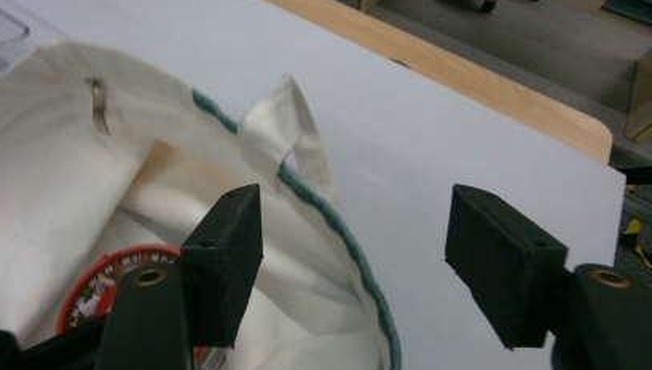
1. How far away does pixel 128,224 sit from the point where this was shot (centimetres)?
23.5 cm
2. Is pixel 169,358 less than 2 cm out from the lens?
no
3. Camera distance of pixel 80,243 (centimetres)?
19.6 cm
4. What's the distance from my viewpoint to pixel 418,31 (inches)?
58.8 in
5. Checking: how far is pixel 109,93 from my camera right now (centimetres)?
19.4 cm
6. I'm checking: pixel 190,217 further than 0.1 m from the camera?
yes
